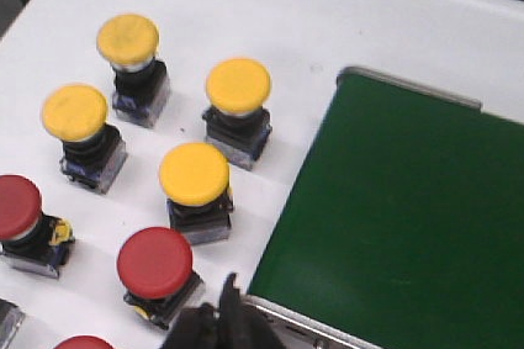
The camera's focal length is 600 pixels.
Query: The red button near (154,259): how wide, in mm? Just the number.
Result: 37
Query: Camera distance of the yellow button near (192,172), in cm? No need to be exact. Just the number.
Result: 32
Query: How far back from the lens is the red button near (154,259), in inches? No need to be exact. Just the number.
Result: 12
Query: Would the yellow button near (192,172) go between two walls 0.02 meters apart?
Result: no
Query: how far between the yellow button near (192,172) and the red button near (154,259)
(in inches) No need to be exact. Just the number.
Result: 2
